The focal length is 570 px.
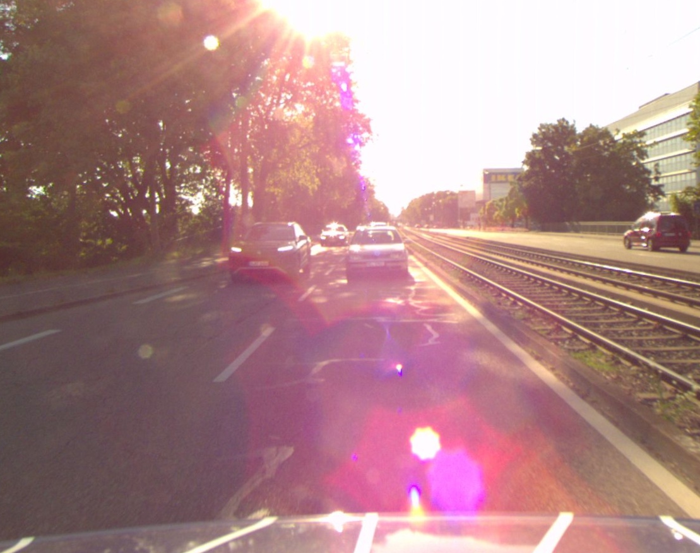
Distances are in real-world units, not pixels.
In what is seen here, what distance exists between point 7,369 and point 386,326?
5.18 meters

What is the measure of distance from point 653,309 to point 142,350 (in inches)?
341

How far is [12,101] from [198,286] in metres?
16.4

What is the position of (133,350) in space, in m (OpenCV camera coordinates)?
(-2.93, 0.98, 8.08)

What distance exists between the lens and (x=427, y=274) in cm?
1766

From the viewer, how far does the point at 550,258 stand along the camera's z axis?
25629 mm

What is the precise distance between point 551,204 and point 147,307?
7170 cm

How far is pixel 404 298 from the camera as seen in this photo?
1265cm

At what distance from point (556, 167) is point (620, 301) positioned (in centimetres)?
7081

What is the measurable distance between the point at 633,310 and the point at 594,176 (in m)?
63.7

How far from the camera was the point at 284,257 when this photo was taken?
599 inches

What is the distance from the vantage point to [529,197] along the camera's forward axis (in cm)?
7789

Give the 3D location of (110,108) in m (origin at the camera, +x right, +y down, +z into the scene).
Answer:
(-7.38, -5.22, 17.68)

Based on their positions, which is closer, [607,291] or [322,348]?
[322,348]

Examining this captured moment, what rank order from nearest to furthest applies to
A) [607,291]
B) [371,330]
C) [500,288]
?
[371,330] < [607,291] < [500,288]

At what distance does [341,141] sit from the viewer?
4003 centimetres

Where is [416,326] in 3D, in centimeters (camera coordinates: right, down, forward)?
(108, 78, 930)

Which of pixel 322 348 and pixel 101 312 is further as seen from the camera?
pixel 101 312

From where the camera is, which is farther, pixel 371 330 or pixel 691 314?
pixel 691 314

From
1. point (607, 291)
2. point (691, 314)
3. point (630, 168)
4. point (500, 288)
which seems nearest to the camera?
point (691, 314)

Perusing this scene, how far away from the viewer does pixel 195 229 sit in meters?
45.7

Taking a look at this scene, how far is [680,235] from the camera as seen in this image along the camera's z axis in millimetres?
25323

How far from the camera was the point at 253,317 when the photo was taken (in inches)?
412
